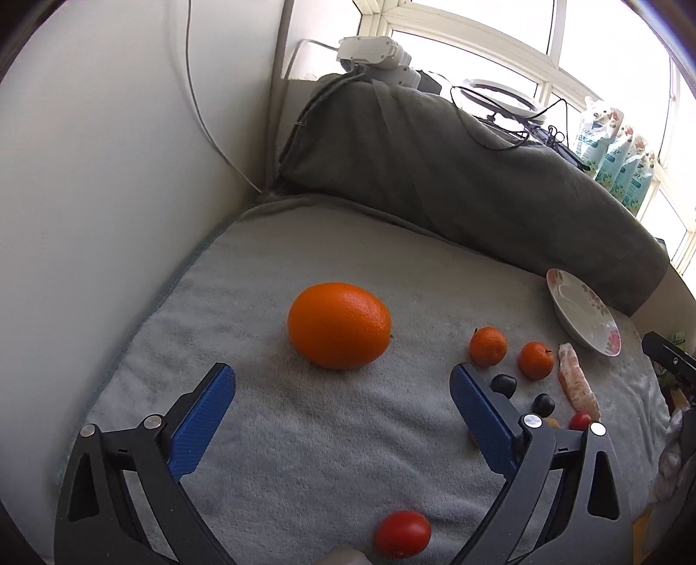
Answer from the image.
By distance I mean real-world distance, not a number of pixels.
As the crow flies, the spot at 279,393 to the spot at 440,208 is 12 inches.
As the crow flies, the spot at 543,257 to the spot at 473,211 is 6 inches.
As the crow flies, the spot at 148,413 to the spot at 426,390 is 8 inches.
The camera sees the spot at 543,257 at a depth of 14 inches.
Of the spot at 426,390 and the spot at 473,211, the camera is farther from the spot at 473,211.
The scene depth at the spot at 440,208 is 14 inches.
